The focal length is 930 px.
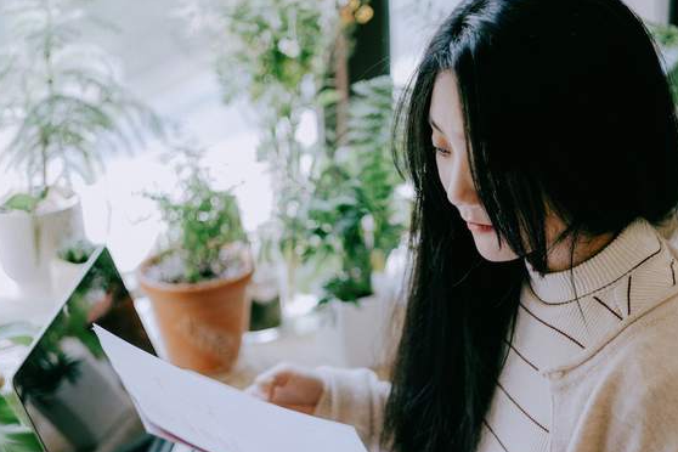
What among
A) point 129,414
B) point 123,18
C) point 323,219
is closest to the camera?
point 129,414

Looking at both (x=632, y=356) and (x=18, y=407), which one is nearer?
(x=632, y=356)

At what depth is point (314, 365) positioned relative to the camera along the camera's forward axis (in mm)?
1366

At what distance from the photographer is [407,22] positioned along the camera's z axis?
161cm

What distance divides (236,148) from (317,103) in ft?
1.35

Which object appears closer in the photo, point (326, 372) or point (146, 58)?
point (326, 372)

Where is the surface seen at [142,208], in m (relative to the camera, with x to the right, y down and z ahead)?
(-0.34, -0.03, 1.63)

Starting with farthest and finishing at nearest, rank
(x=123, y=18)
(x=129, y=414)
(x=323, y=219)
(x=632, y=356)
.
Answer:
(x=123, y=18)
(x=323, y=219)
(x=129, y=414)
(x=632, y=356)

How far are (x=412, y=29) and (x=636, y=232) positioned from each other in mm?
903

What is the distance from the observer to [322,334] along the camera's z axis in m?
1.46

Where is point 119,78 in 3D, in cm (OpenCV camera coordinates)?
(-36, -24, 154)

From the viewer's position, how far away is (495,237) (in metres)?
0.86

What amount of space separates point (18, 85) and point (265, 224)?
42 centimetres

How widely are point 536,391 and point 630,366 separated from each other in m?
0.16

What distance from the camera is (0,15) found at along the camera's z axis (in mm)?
1520

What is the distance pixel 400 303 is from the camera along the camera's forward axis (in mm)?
1187

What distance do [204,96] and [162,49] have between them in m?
0.11

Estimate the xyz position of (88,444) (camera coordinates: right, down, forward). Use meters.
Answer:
(-0.27, 0.23, 0.98)

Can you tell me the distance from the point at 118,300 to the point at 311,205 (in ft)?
1.05

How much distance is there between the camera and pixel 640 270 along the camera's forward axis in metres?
0.86

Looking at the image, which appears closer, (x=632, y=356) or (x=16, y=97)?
(x=632, y=356)

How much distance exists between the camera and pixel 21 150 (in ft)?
4.30

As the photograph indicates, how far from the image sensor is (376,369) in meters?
1.34
